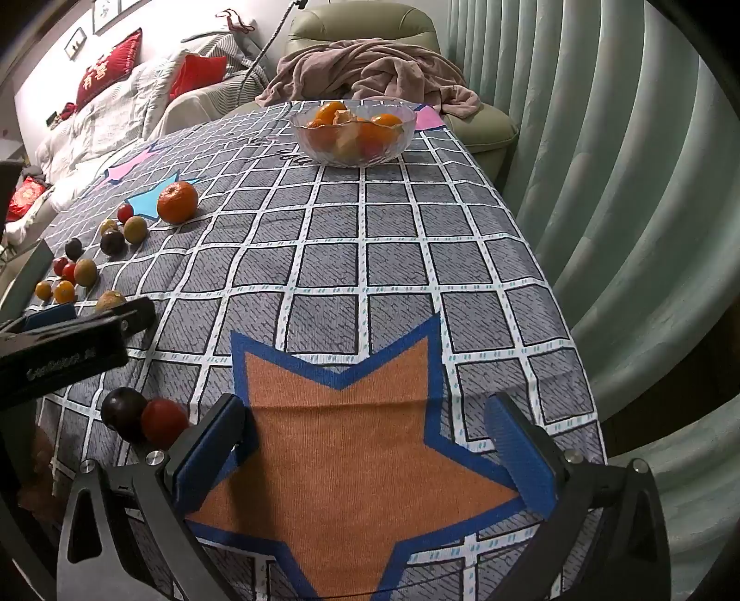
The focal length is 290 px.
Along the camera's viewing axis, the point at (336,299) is 14.9 cm out.
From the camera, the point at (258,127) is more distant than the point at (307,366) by 24.5 cm.
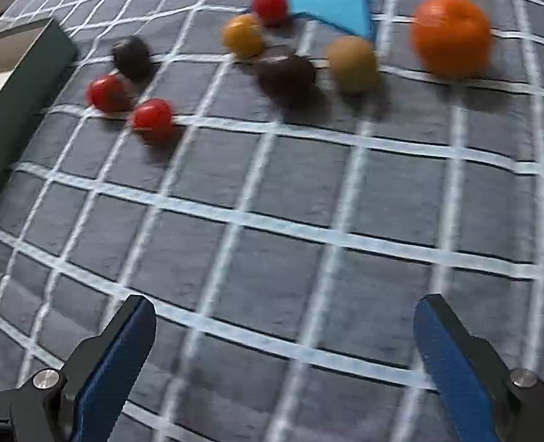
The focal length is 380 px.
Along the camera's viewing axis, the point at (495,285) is 11.5 cm out.
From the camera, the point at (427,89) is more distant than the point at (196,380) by 2.6 cm.
